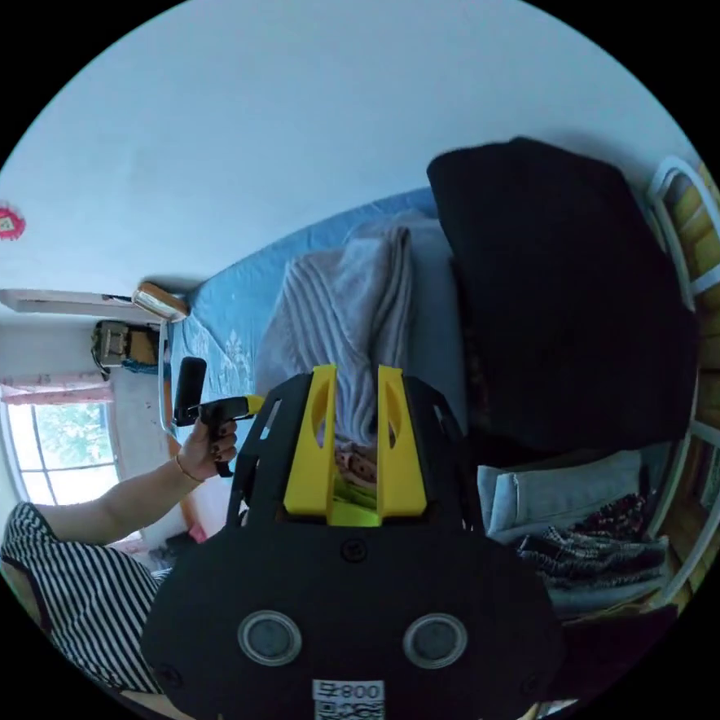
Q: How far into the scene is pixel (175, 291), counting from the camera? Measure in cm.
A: It's roughly 110.5 cm from the lens.
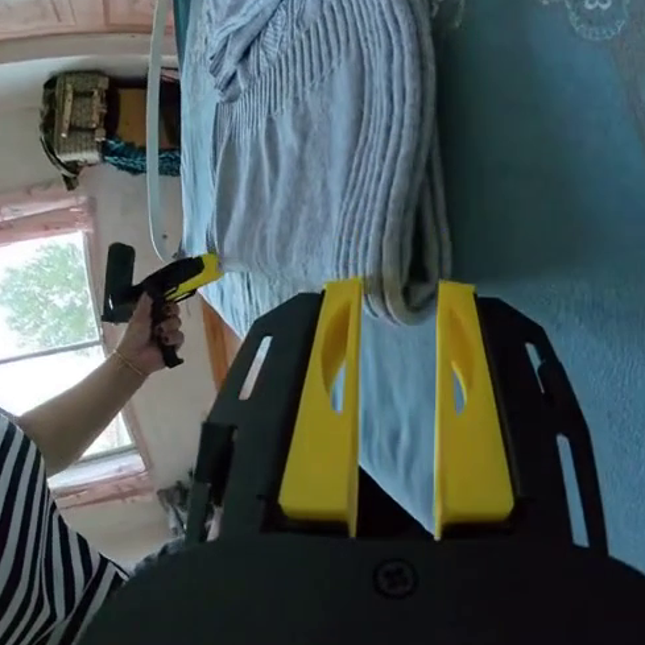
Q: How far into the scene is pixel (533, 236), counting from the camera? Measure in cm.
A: It's roughly 14.9 cm from the lens.
